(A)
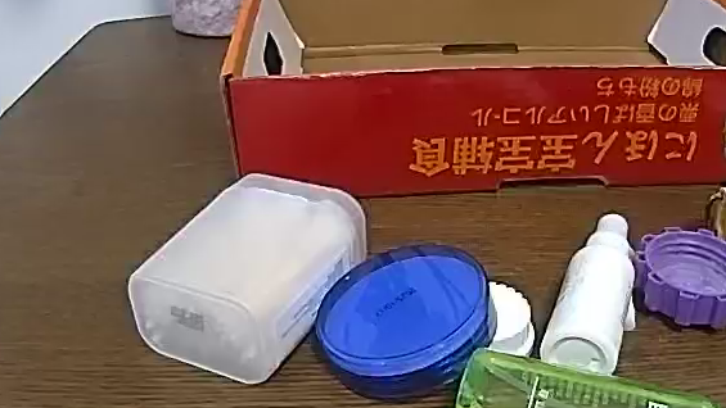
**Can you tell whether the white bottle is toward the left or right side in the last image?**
right

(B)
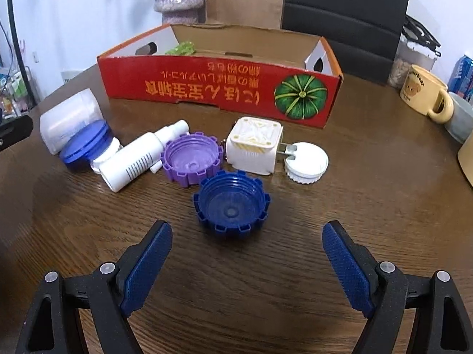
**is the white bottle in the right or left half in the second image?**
left

